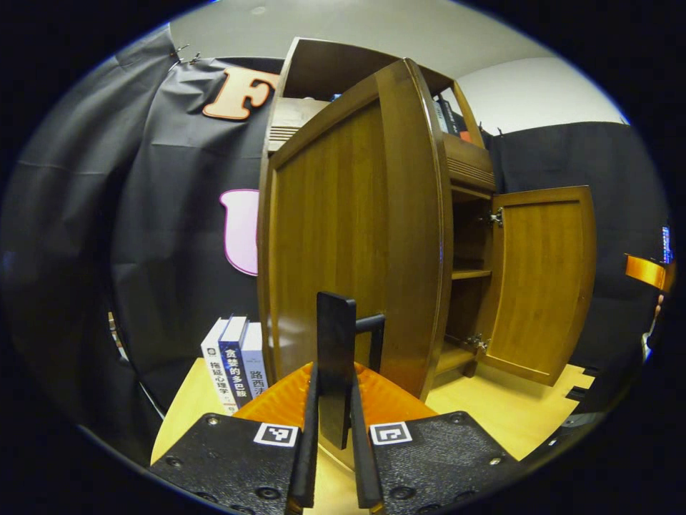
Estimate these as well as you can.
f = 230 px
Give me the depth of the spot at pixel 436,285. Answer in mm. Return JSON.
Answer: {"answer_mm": 105}
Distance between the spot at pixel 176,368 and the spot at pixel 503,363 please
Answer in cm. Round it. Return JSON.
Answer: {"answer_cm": 93}
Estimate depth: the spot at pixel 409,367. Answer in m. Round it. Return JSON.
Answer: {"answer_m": 0.11}
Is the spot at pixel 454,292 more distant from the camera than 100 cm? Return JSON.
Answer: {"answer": false}
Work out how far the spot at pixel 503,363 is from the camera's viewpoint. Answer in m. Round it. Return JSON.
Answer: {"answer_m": 0.43}
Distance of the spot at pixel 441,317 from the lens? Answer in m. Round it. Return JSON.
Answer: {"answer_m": 0.11}
